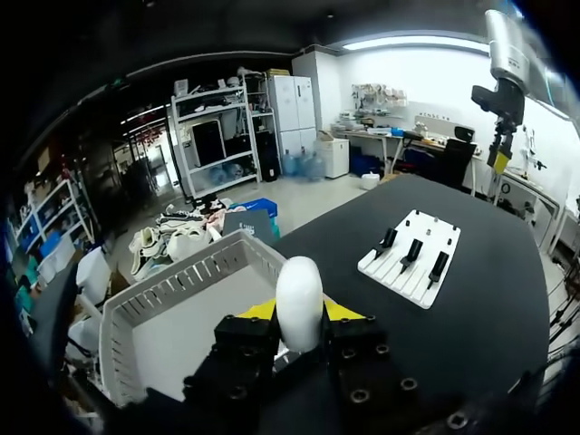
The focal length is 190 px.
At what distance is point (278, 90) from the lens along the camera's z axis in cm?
261.3

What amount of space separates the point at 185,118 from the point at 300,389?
305.2 centimetres

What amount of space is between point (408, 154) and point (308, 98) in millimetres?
2090

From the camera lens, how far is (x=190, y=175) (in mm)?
2587

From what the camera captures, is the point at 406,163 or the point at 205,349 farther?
the point at 406,163

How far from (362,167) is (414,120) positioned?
50.20 inches

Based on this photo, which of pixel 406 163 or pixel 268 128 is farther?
pixel 268 128

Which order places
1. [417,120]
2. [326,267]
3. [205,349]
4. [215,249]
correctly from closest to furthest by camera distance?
[205,349] → [215,249] → [326,267] → [417,120]

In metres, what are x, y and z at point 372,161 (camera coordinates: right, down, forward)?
(1.120, -1.074, 2.819)

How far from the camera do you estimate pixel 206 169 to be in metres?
2.713

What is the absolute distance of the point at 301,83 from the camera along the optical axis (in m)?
2.783

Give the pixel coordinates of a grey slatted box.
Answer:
(137, 313)

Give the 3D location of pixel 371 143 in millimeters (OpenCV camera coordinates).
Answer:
(1225, -1534, 3078)

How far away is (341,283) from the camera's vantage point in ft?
1.051

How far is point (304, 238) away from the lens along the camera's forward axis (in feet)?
1.457

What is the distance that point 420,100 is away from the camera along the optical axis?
213.8 centimetres

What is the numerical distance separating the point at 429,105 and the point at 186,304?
352.2 cm

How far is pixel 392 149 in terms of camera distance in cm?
281.6

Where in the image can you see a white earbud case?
(299, 300)
